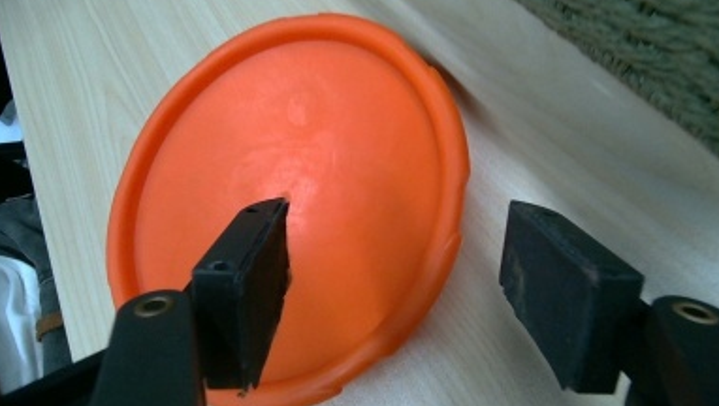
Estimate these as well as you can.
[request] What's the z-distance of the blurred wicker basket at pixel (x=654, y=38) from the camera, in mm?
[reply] It's roughly 108 mm from the lens.
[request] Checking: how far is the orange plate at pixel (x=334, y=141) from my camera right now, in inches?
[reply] About 6.1 in from the camera.
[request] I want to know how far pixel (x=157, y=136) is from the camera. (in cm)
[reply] It's 18.0 cm away.
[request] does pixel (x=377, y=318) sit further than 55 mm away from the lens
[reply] Yes
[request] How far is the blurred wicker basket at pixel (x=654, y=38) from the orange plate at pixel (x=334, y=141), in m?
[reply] About 0.102 m.
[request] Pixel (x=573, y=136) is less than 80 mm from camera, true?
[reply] No
